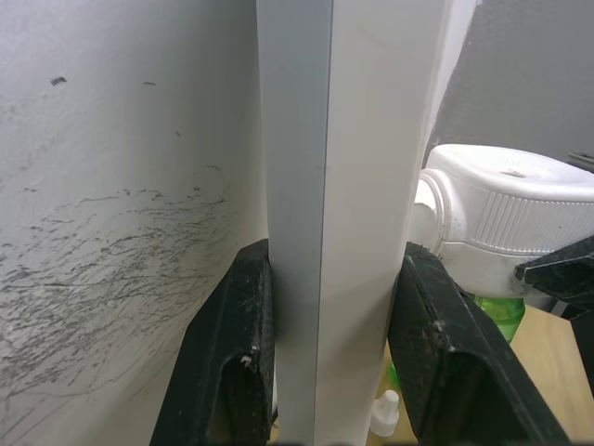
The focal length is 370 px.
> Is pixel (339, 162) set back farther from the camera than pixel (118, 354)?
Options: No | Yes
No
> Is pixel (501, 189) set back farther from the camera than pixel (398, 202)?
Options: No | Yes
Yes
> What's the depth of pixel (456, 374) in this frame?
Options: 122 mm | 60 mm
60 mm
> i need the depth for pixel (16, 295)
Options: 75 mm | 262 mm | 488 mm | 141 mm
75 mm
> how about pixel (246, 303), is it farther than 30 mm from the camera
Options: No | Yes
Yes
